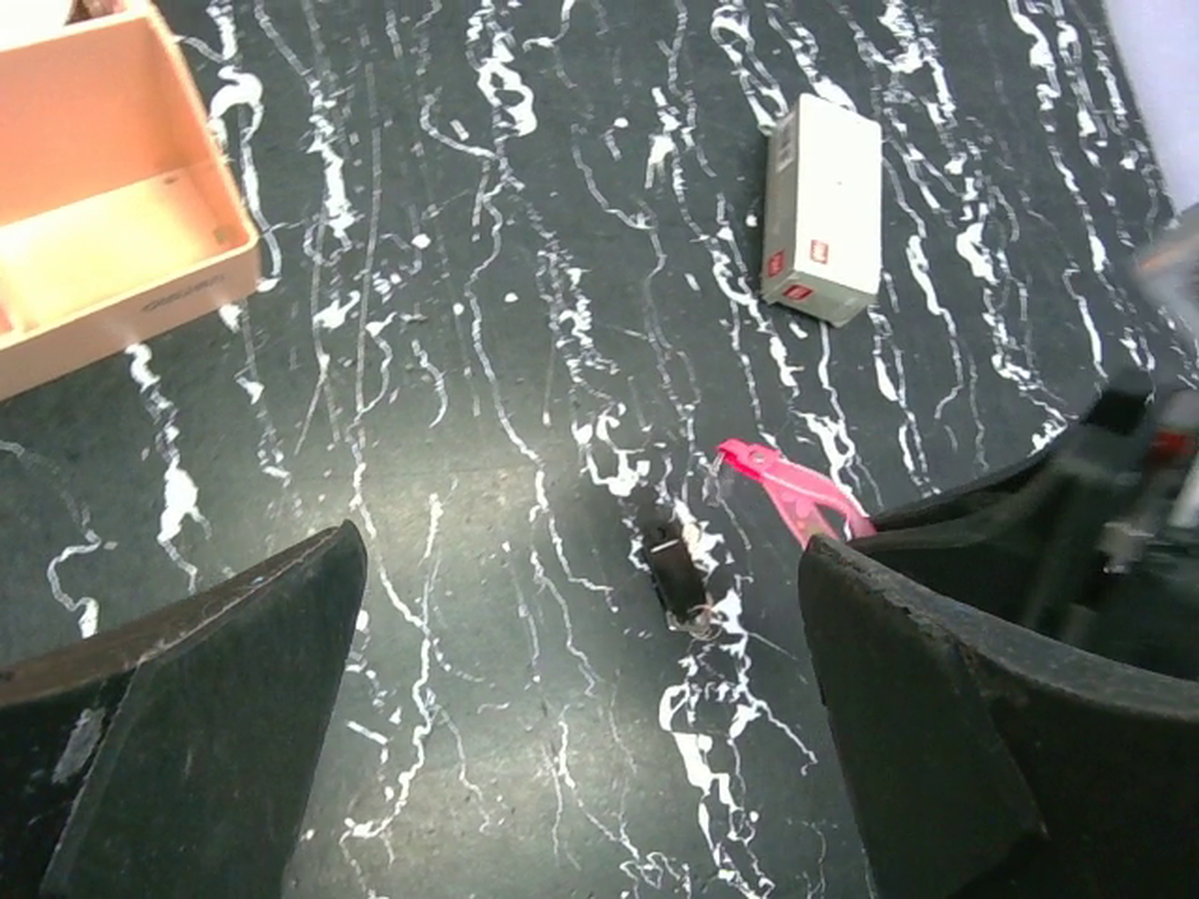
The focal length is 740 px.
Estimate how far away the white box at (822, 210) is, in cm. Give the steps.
Actual size ≈ 12.0 cm
Edges: (820, 317), (825, 101)
Size in pixels = √((825 - 820)² + (317 - 101)²) = 216 px
Depth = focal length × actual size / size in pixels = 740 × 12.0 / 216 = 41.1 cm
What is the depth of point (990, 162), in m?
0.50
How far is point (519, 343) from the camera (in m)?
0.35
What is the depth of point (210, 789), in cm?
9.0
